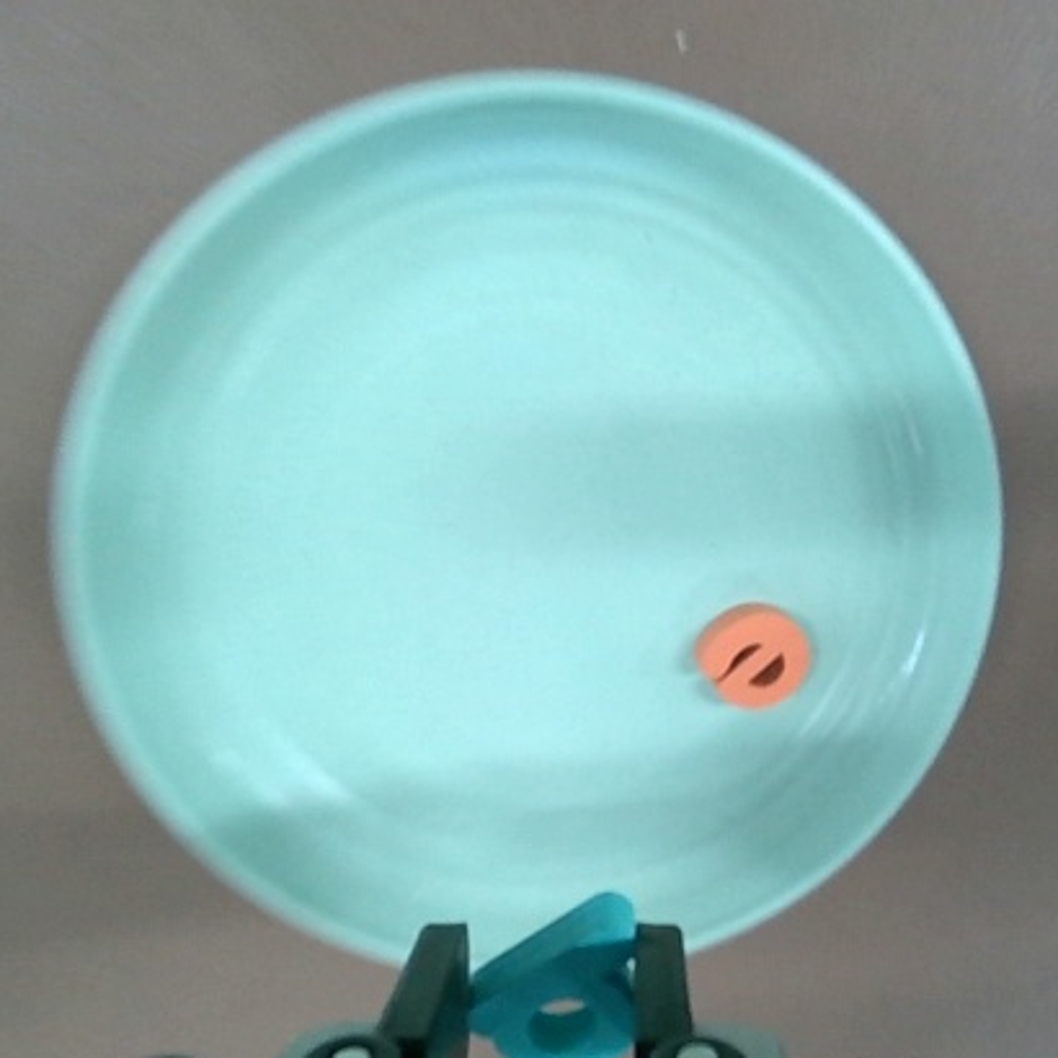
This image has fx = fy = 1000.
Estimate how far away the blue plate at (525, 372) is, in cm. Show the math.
True size ≈ 19.5 cm
Opposite edges: (56, 536), (997, 491)
Apparent size = √((997 - 56)² + (536 - 491)²) = 942 px
Distance = focal length × true size / apparent size = 1000 × 19.5 / 942 = 20.7 cm
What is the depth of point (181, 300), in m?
0.191
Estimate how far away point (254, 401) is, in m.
0.212
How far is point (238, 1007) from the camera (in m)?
0.272
